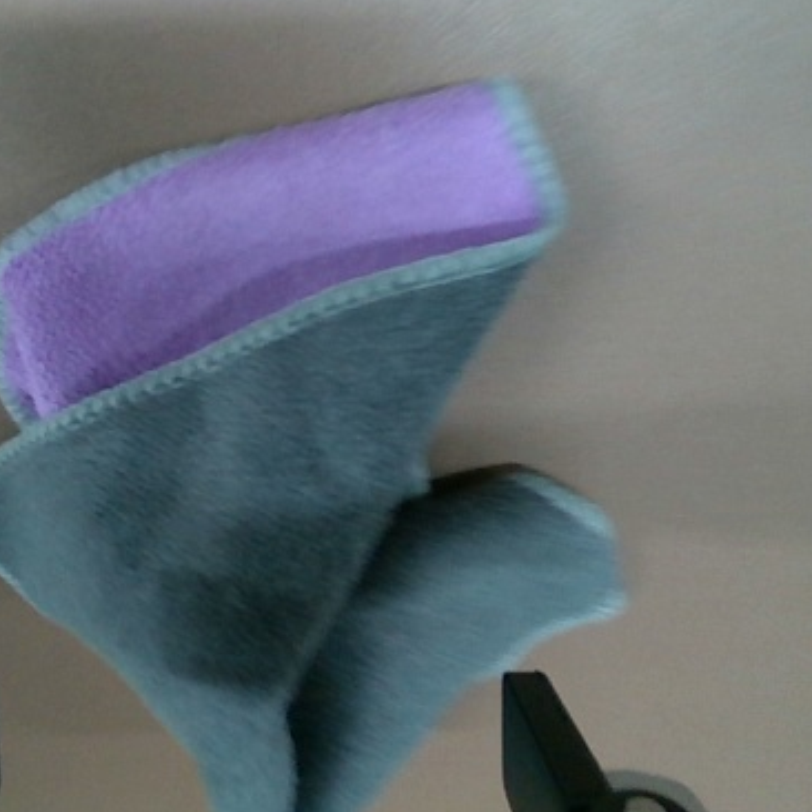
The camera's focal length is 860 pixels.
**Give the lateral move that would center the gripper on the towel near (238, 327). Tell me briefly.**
Roughly 0.5 cm to the left.

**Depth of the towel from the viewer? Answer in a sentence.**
Its depth is about 20.2 cm.

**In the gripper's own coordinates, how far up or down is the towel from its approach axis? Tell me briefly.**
Target offset 6.6 cm up.

